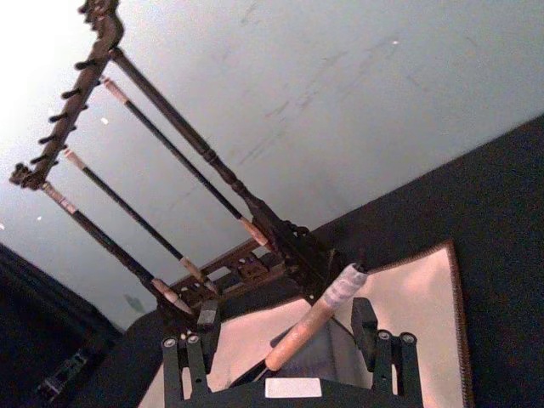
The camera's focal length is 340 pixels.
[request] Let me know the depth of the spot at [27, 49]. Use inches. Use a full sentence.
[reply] The z-distance from the camera to the spot at [27, 49] is 20.8 in.
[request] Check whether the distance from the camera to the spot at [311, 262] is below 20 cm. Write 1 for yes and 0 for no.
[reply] 0
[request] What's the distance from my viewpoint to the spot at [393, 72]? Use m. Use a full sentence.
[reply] The spot at [393, 72] sits 0.375 m from the camera.
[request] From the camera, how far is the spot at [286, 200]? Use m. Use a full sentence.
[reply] The spot at [286, 200] is at a depth of 0.536 m.
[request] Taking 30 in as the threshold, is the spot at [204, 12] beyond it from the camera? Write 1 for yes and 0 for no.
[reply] 0
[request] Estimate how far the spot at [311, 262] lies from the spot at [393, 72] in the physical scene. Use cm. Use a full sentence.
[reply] The segment joining the spot at [393, 72] and the spot at [311, 262] has a length of 23.2 cm.
